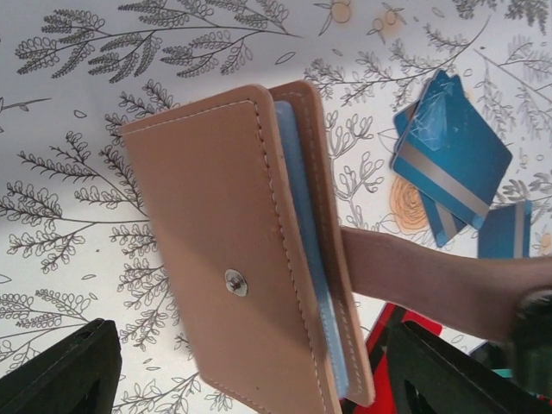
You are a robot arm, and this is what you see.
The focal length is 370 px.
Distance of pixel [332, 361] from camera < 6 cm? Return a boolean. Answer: false
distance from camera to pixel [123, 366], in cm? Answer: The depth is 14.8 cm.
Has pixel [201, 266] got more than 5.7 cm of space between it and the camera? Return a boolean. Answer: true
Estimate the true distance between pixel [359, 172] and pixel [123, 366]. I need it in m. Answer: Around 0.140 m, point to point.
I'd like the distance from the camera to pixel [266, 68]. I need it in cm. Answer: About 16.0 cm from the camera.
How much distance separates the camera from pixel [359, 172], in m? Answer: About 0.191 m.
